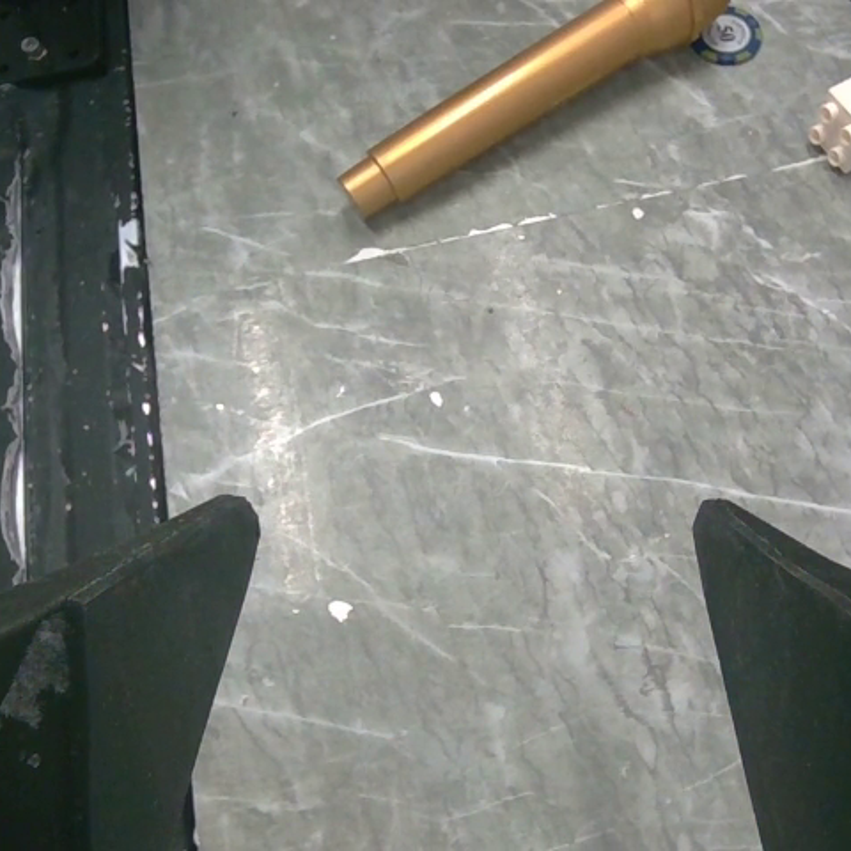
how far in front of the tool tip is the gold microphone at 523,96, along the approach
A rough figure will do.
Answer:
I'd say 0.30 m.
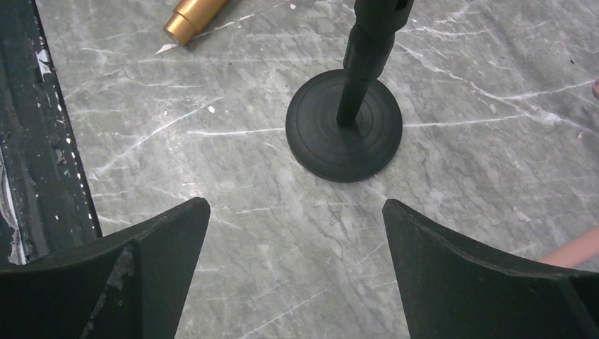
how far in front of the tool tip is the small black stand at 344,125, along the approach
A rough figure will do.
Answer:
I'd say 0.13 m.
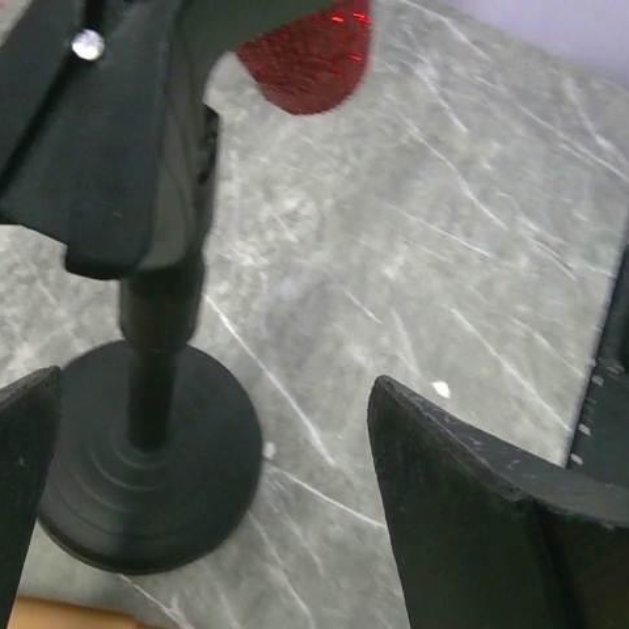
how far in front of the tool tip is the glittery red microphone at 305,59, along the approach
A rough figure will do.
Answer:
I'd say 0.07 m.
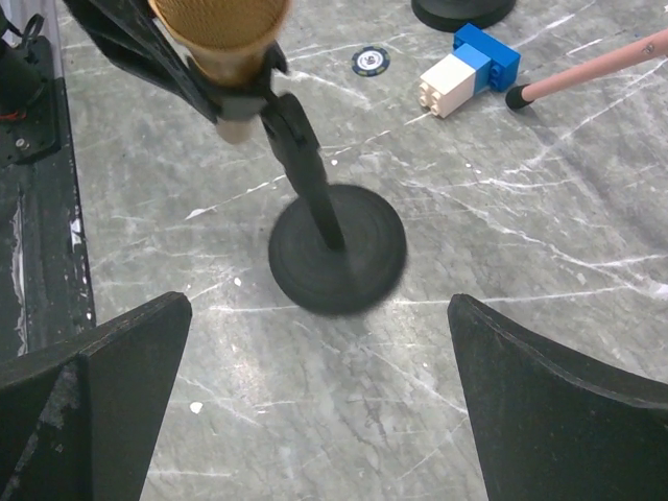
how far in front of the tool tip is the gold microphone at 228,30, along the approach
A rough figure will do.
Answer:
I'd say 0.07 m.
